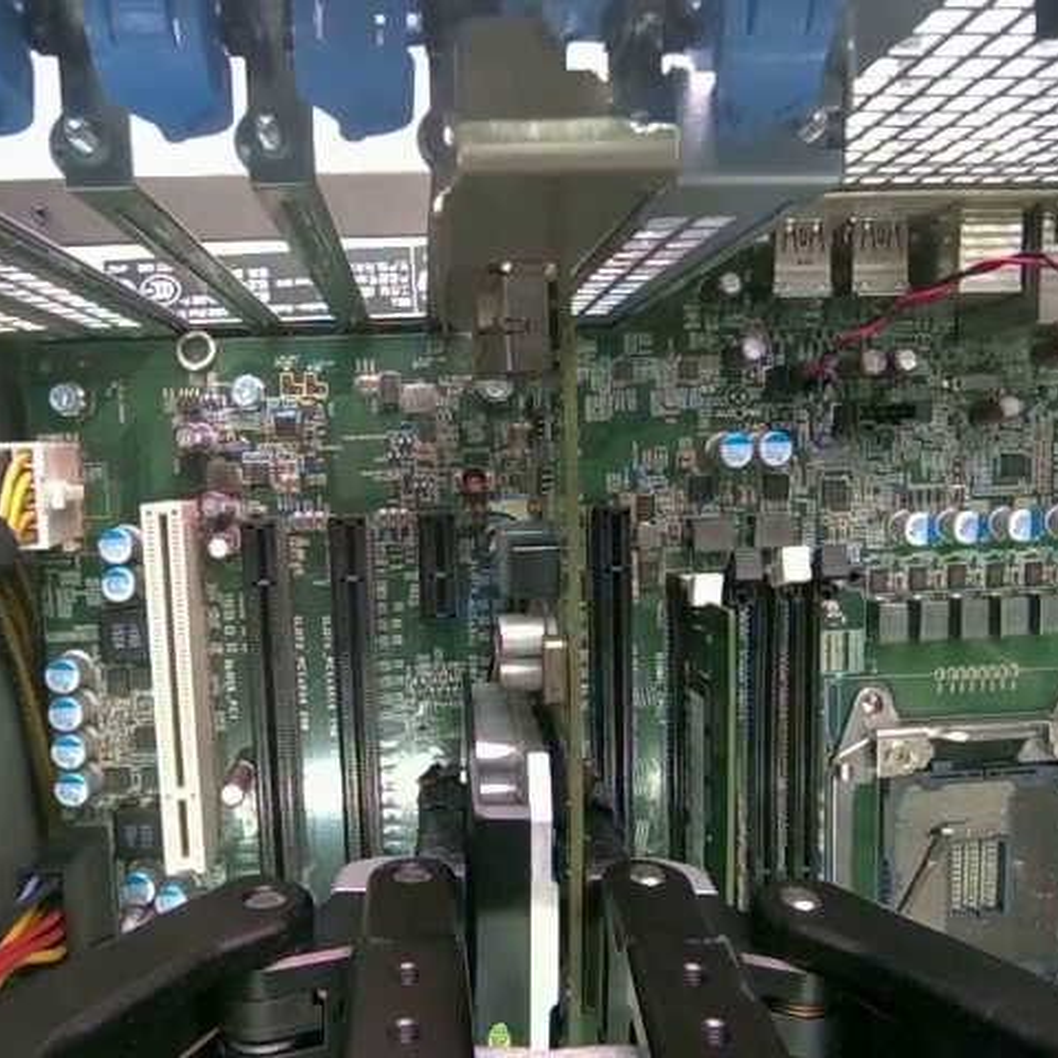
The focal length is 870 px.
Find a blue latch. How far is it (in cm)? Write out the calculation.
Position in the image: (166, 67)
Edge pixels: (98, 74), (230, 64)
Size in the image = sqrt((230 - 98)^2 + (74 - 64)^2) = 132 px
Real size: about 1.3 cm
Distance from the camera = focal length * real size / size in the image = 870 * 1.3 / 132 = 8.6 cm
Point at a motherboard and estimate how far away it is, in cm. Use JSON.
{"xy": [430, 574], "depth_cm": 19.8}
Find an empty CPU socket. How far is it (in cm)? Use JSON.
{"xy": [979, 805], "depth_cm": 21.8}
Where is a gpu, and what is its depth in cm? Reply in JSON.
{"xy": [536, 730], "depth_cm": 13.3}
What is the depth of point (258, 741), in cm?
20.7
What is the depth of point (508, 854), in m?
0.117
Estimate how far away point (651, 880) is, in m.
0.107
